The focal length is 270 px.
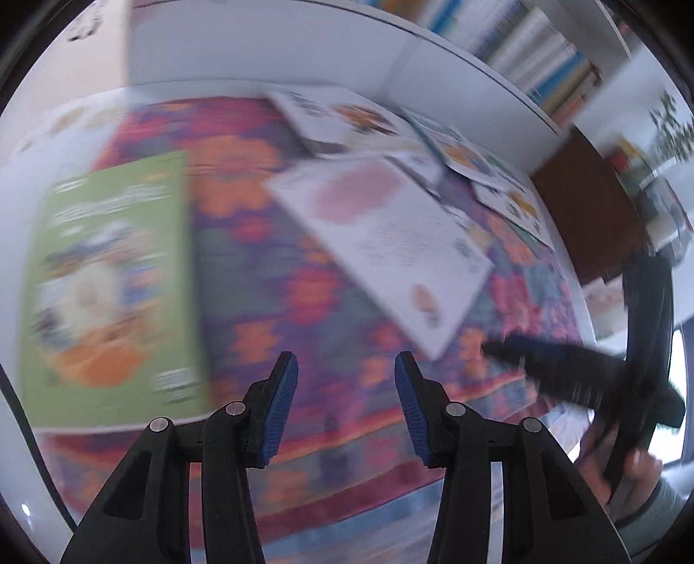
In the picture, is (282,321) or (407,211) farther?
(407,211)

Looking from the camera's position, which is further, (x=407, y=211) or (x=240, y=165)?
(x=407, y=211)

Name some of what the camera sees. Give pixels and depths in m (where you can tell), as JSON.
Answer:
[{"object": "brown cabinet", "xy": [599, 208]}, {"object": "pink blotch", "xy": [358, 194], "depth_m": 0.263}, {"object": "white bookcase", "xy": [463, 76], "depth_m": 0.353}, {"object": "green picture book", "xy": [108, 286]}, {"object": "flowered cloth", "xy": [269, 269], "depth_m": 0.199}]

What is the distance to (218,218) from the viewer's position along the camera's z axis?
0.201 meters

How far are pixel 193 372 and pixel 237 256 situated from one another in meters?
0.093

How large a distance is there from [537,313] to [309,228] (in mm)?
327

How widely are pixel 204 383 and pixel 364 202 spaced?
0.216 meters

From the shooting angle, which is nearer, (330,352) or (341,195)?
(330,352)

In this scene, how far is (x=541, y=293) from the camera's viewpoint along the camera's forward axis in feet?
1.090

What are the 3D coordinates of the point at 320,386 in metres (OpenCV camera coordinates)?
(-0.016, 0.067, 0.176)

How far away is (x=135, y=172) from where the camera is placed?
170 millimetres

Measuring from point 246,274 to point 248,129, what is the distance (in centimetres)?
19.0

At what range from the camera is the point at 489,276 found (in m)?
0.293

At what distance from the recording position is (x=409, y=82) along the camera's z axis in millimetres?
378

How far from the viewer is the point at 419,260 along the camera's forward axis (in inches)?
10.02

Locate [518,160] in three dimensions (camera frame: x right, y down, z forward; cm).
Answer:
(47.8, -35.4, 55.4)

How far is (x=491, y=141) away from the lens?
1.661ft

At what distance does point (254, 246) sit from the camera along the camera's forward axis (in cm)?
20.3
